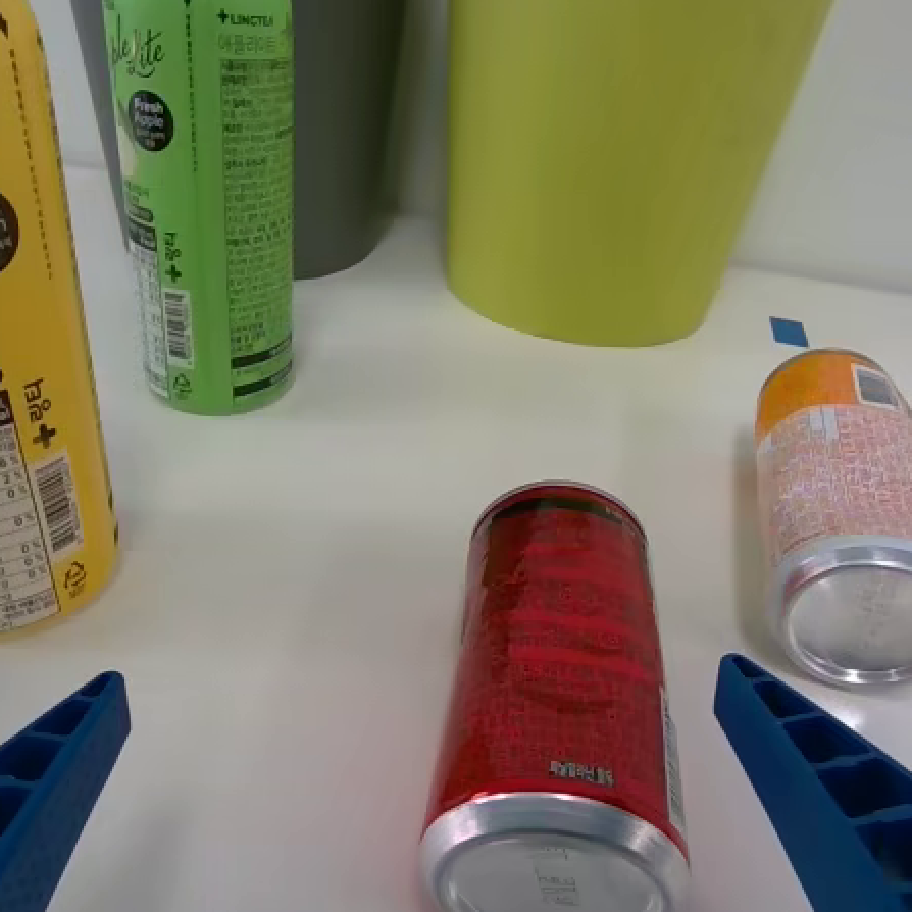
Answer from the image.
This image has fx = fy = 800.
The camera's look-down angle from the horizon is 33°.
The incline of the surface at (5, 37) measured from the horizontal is 80°.
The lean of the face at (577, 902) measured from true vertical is 2°.
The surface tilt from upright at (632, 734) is 69°.
